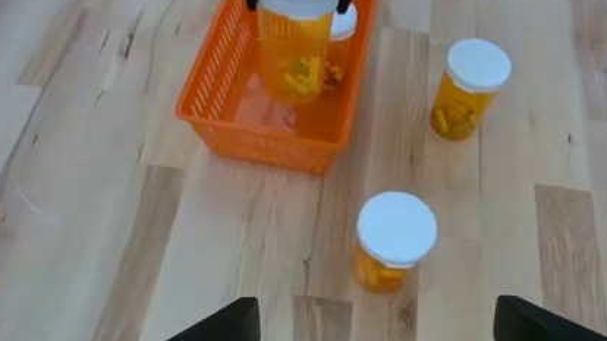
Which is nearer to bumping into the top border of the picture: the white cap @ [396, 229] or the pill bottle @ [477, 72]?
The pill bottle.
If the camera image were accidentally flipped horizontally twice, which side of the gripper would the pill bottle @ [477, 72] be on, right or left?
Right.
